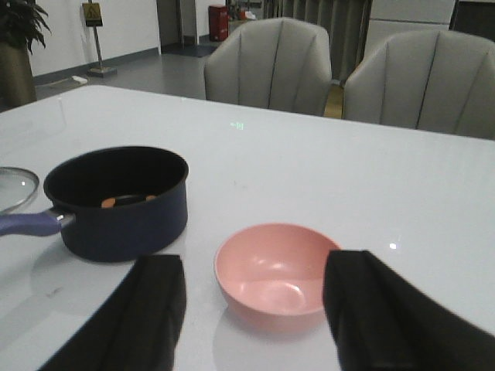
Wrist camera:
After spinning the image a half circle, would the pot located at (119, 209) lie right or left of centre? -> right
A puck slides from the pot located at (119, 209) horizontally toward the right border of the image. Will it go over the image's central vertical line? -> yes
